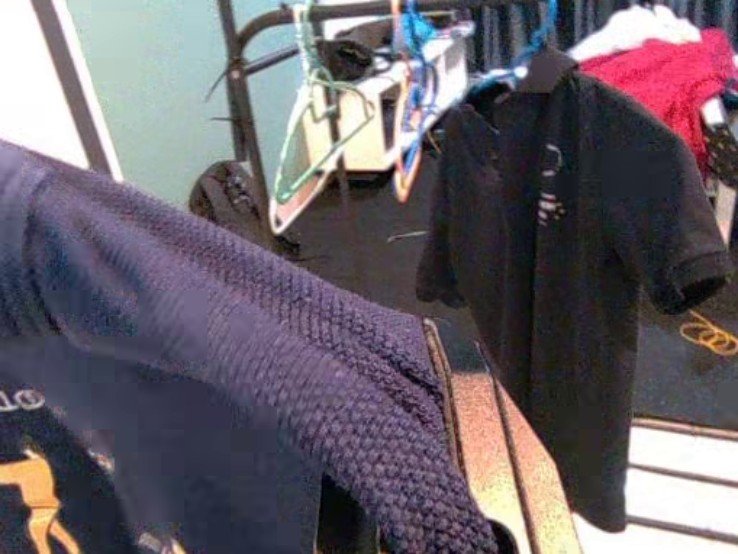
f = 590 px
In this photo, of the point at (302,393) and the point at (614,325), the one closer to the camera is the point at (302,393).
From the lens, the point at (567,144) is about 662 mm away.
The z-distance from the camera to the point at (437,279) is 892 mm.
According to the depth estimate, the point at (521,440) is 74 mm from the camera.
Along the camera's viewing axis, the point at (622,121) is 626 mm out.
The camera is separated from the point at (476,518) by 66 mm.
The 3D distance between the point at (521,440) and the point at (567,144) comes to 644 mm.
